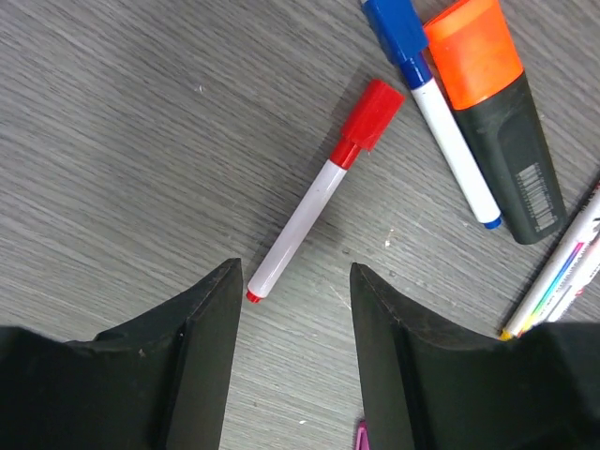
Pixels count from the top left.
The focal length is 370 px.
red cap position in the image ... column 373, row 114
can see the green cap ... no
